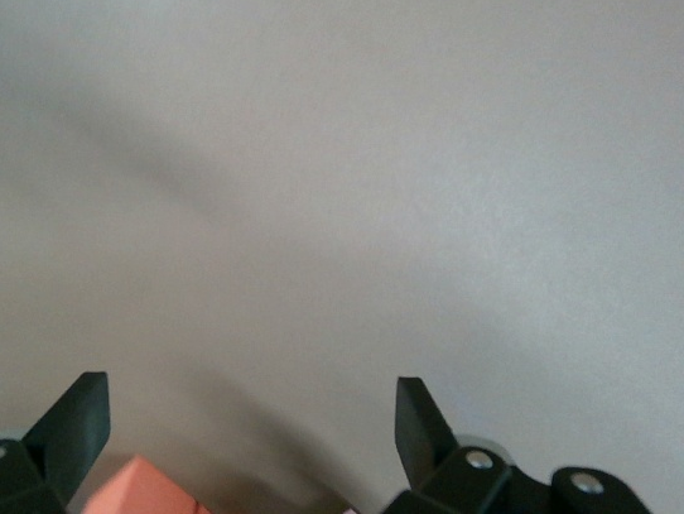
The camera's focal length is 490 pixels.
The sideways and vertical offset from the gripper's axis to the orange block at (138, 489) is 94 millimeters to the left and 147 millimeters down.
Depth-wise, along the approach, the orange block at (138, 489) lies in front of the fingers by 168 millimeters.
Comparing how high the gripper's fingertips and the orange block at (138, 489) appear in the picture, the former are higher.
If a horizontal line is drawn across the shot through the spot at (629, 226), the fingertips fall below it.
